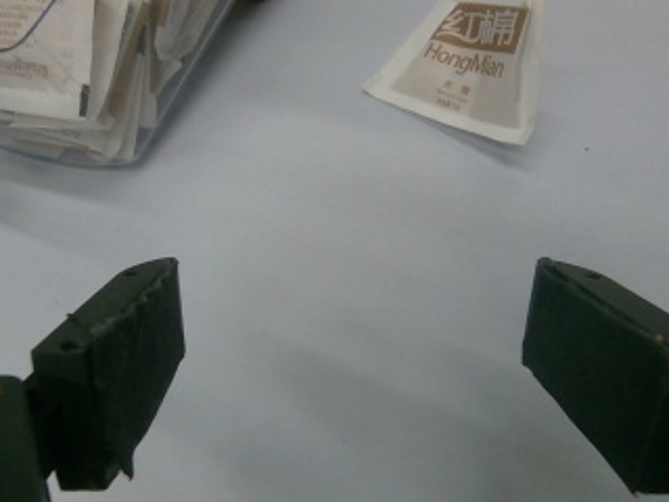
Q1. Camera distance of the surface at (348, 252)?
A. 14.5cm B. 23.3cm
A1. A

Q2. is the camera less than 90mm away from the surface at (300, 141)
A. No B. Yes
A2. A

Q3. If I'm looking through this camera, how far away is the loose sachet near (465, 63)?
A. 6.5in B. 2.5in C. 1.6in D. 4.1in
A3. A

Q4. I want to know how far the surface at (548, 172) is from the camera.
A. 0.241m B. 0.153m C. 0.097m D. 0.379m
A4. B

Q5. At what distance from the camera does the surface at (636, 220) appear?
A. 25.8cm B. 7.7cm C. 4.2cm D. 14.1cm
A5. D

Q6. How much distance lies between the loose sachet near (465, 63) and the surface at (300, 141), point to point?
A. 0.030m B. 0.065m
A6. B

